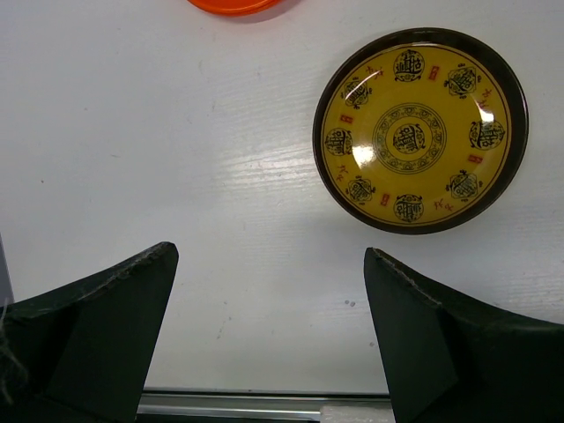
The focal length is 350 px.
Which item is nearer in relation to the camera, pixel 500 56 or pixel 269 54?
pixel 500 56

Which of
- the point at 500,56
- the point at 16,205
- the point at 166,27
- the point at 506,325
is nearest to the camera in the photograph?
the point at 506,325

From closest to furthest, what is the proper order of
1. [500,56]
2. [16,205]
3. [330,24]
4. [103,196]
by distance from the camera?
[500,56] → [330,24] → [103,196] → [16,205]

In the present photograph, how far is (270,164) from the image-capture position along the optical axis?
0.994ft

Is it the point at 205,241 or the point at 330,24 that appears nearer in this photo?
the point at 330,24

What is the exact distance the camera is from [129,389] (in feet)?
0.356

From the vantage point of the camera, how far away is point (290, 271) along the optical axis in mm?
309

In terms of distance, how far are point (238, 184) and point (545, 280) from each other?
0.256 meters

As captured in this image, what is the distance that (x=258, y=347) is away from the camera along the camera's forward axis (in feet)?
1.071

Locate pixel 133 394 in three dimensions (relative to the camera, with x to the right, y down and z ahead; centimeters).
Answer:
(-4.8, 5.8, 11.2)

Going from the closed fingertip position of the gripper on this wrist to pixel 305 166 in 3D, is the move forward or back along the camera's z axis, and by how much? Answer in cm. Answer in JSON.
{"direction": "forward", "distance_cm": 14.6}

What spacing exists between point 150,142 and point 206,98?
0.233ft

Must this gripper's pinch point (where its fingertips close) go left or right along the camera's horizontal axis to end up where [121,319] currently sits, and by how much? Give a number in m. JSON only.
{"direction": "left", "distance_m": 0.042}

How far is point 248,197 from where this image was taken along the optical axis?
1.023ft

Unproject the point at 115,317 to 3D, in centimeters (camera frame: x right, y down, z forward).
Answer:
(-4.8, 3.0, 9.9)

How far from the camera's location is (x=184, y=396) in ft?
1.165

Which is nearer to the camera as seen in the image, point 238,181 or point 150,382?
point 238,181

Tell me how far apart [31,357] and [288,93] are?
26.6cm

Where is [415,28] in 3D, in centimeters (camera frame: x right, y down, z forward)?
(9.7, -13.5, 24.8)

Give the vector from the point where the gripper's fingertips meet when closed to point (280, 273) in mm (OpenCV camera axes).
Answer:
(5, 36, 162)

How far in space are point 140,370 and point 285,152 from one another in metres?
0.217

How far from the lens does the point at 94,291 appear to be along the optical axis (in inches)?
3.61

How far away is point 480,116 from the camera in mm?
253

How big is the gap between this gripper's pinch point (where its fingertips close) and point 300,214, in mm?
154

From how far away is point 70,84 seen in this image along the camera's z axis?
0.347 m

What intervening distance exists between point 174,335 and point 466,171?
0.306 m

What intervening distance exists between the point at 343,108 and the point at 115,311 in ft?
0.758
